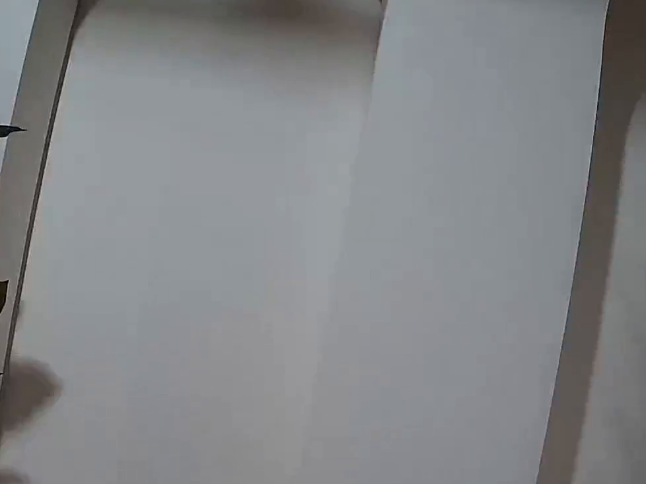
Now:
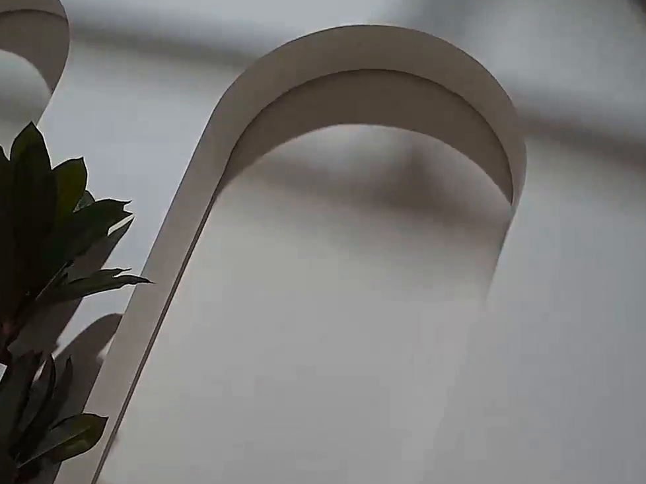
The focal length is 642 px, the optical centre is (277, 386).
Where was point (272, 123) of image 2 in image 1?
out of view
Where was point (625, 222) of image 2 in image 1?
[497, 4]
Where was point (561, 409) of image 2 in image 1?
[456, 198]
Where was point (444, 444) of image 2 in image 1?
[350, 249]
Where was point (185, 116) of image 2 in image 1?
out of view
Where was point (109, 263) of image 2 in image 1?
out of view
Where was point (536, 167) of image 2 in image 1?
out of view
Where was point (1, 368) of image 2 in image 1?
out of view
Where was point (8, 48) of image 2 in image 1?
out of view
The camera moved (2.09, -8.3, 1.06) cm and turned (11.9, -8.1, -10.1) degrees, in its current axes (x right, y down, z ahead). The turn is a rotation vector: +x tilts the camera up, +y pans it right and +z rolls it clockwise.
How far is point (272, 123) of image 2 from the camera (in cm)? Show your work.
Same point in image 1: out of view, so can't triangulate
Estimated depth: about 181.4 cm
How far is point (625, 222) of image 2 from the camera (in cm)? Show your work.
Same point in image 1: (497, 4)
Lens distortion: too large to triangulate
Estimated depth: about 138.4 cm
